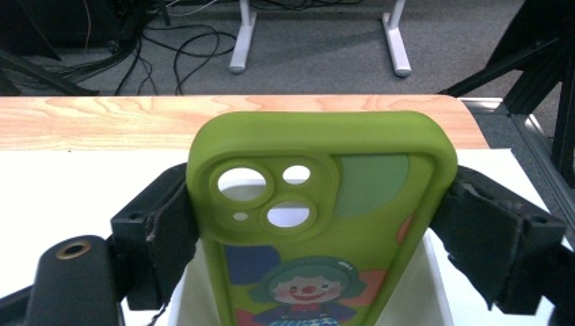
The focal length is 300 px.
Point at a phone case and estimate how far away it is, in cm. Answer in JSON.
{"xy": [318, 186], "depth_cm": 7.8}
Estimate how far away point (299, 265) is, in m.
0.10
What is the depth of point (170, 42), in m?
1.51
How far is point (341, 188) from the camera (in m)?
0.08
